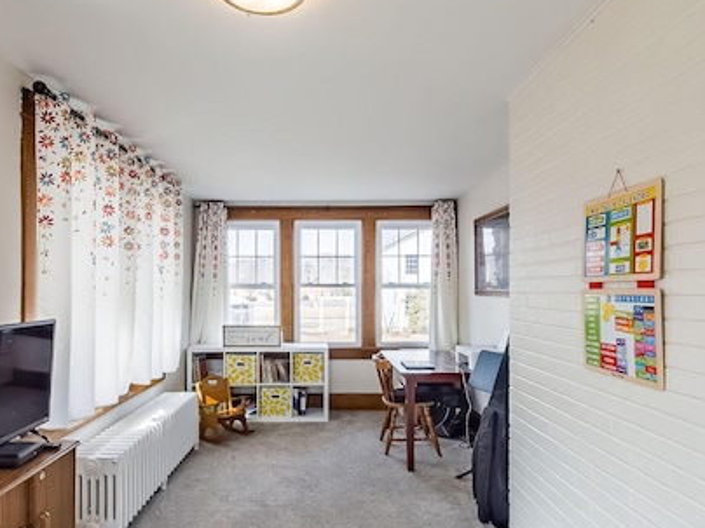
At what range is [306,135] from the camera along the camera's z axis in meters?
3.10

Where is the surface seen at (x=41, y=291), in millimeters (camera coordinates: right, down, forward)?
(-1543, 139, 2181)

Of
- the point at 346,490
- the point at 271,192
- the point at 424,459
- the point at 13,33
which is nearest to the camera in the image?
the point at 13,33

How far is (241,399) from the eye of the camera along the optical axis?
4692 millimetres

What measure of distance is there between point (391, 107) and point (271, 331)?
2.95 meters

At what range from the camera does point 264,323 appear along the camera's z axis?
5.37m

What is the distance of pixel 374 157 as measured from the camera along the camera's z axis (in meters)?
3.67

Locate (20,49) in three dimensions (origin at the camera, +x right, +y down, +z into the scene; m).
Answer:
(-1.46, -0.93, 1.98)

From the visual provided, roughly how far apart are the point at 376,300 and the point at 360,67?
11.5ft

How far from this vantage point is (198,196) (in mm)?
4975

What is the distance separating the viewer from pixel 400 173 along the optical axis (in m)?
4.18

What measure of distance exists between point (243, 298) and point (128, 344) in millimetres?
2220

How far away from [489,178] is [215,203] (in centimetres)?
289

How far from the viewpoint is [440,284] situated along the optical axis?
5.27 meters

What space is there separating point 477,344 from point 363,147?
2.44m

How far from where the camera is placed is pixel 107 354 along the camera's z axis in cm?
282

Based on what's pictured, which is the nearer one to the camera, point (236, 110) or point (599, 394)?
point (599, 394)

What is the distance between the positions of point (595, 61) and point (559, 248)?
734 mm

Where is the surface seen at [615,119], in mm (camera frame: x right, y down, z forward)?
(918, -506, 1749)

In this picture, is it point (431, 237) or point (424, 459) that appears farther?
point (431, 237)

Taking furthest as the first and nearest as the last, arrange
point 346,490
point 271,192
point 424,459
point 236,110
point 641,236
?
point 271,192
point 424,459
point 346,490
point 236,110
point 641,236

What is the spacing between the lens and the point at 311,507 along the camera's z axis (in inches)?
114

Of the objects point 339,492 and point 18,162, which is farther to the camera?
point 339,492
